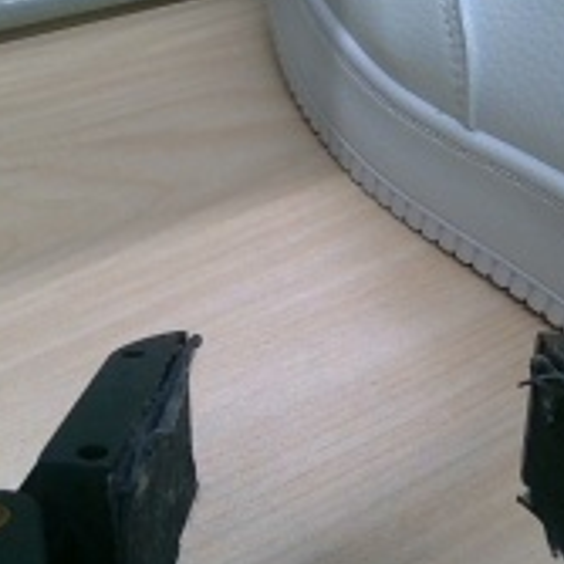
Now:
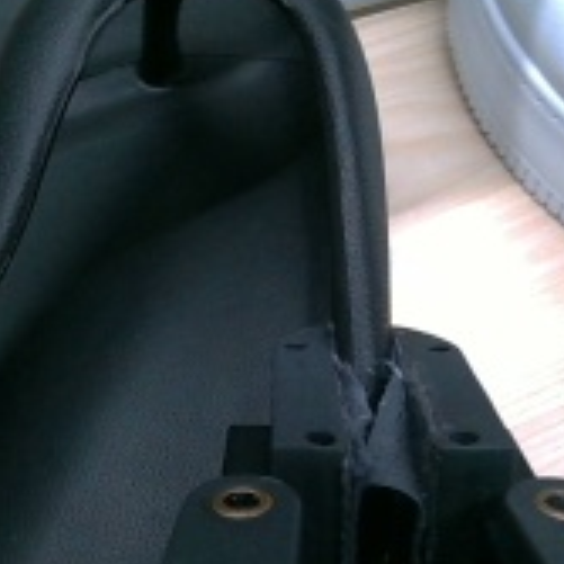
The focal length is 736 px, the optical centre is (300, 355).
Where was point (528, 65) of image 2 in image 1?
[340, 31]
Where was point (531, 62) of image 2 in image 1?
[343, 26]
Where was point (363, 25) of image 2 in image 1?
[175, 11]
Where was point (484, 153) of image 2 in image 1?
[306, 142]
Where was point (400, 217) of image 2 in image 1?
[202, 214]
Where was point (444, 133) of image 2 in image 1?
[260, 121]
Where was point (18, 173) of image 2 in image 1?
out of view
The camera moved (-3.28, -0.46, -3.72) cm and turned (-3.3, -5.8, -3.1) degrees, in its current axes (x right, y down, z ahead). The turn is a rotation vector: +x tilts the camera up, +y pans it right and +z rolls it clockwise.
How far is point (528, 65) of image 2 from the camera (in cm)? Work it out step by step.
Match in image 1: (340, 31)
Lens distortion: small
Without the rotation = (340, 31) rotated by (3.3, 5.8, 3.1) degrees = (437, -20)
Parallax in x = 437 - 528 = -91 px
Pixels from centre = 437 - 300 = 137 px
Depth = (focal length * move right - pixels from centre * move ahead) / parallax = (736 * (-3.28) - 137 * (-3.72)) / (-91) = (-2414.08 - (-509.64)) / (-91) = -1904.44 / (-91) = 20.9 cm
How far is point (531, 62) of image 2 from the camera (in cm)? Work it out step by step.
Match in image 1: (343, 26)
Lens distortion: small
Without the rotation = (343, 26) rotated by (3.3, 5.8, 3.1) degrees = (441, -26)
Parallax in x = 441 - 531 = -90 px
Pixels from centre = 441 - 300 = 141 px
Depth = (focal length * move right - pixels from centre * move ahead) / parallax = (736 * (-3.28) - 141 * (-3.72)) / (-90) = (-2414.08 - (-524.52)) / (-90) = -1889.56 / (-90) = 21.0 cm
